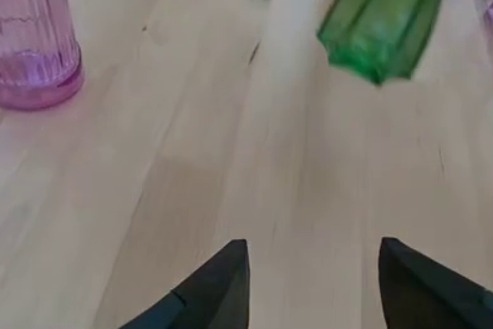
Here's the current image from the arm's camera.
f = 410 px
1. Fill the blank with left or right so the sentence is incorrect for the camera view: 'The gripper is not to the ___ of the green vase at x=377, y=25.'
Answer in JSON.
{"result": "left"}
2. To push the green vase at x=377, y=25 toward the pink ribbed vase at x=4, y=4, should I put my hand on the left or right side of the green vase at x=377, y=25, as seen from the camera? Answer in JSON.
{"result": "right"}
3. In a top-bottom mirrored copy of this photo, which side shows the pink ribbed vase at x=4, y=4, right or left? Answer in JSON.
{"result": "left"}
